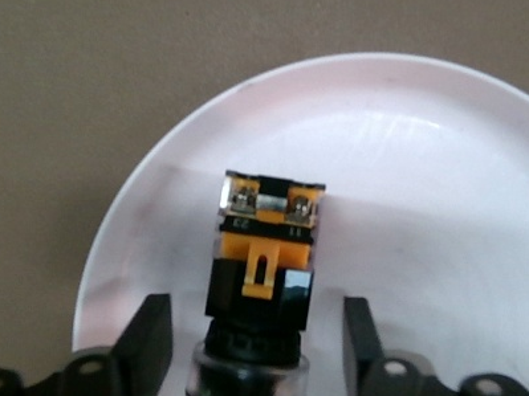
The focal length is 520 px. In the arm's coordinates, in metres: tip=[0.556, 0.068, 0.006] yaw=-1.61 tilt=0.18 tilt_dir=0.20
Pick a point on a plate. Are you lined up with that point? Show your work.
Plate: pixel (500, 252)
Going straight down, the gripper lands at: (259, 325)
Gap right in the picture ≈ 0.077 m
Gap up in the picture ≈ 0.022 m
Picture right, in the arm's axes = (cos(yaw), sin(yaw)) = (cos(-1.61), sin(-1.61)) = (-0.039, -0.999)
Picture up, in the arm's axes = (-sin(yaw), cos(yaw)) = (0.999, -0.039)
Move = gap right * picture right + gap up * picture up = 0.077 * (-0.039, -0.999) + 0.022 * (0.999, -0.039) = (0.019, -0.078) m
Goal = tip + move = (0.556, 0.068) + (0.019, -0.078) = (0.575, -0.010) m
Distance to move = sqrt(0.019^2 + (-0.078)^2) = 0.080 m
Lined up (within 0.02 m)? 0.080 >= 0.02, so no
